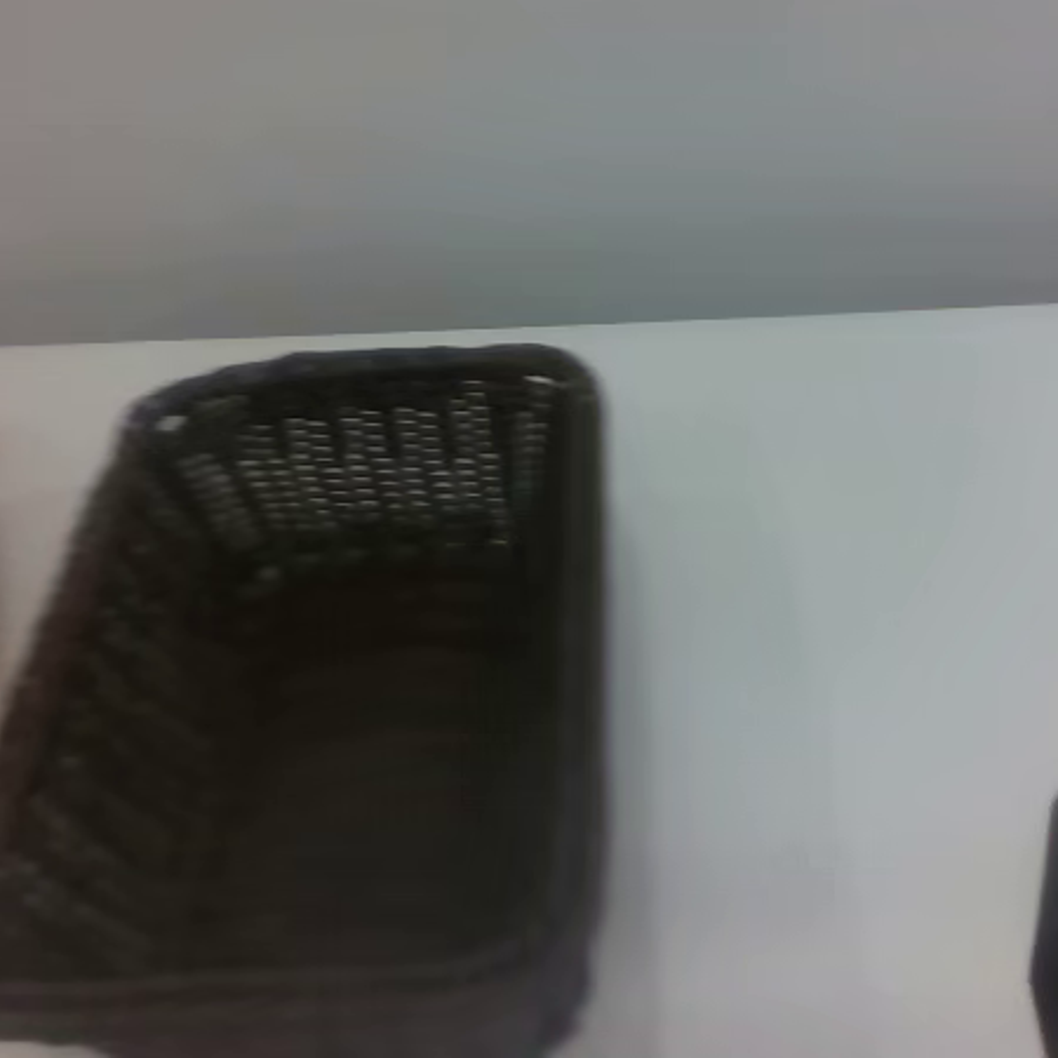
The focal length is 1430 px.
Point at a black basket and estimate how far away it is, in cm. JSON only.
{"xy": [285, 809], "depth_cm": 54.5}
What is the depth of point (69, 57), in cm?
72.4
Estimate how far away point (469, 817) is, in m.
0.533
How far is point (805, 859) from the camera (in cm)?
51.5
